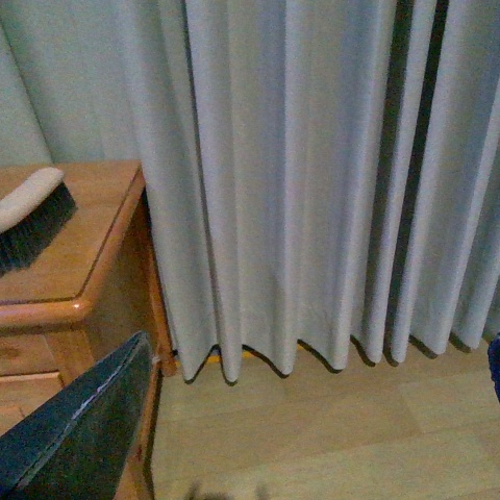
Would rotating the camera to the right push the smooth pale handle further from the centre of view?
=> Yes
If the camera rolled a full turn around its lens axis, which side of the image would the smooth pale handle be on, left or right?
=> Left
